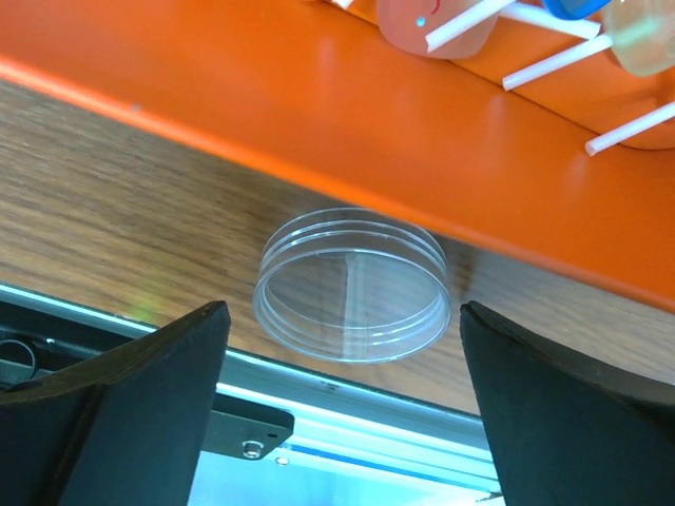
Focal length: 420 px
the orange tray near column 280, row 118 lateral offset (cm; positive means right):
-0.6
depth of the orange tray near column 280, row 118 (cm):
4.5
